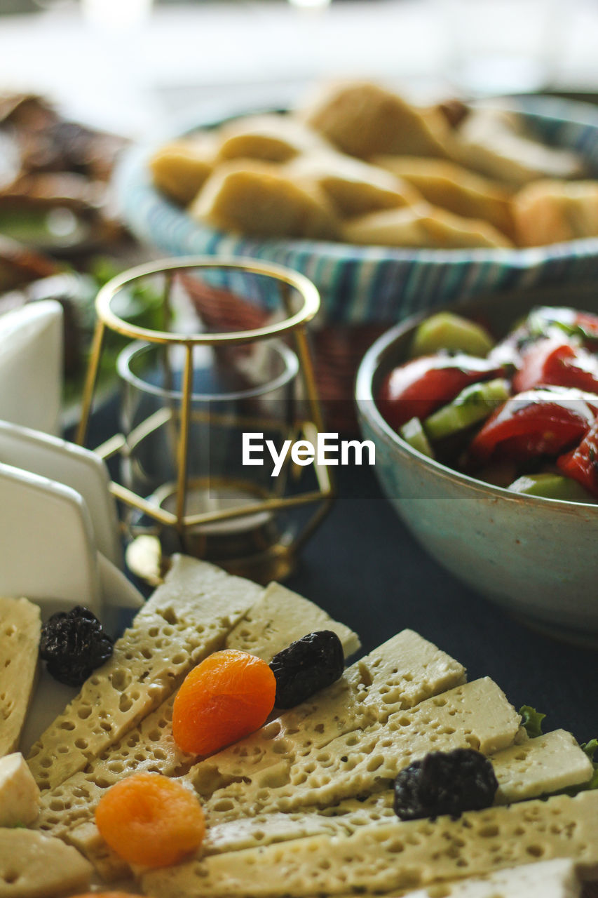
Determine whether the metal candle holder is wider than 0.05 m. Yep
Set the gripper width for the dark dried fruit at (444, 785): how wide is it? Around 0.021 m
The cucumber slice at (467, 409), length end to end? Around 0.037 m
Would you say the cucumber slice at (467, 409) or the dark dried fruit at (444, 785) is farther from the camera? The cucumber slice
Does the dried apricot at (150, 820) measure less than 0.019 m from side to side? Nope
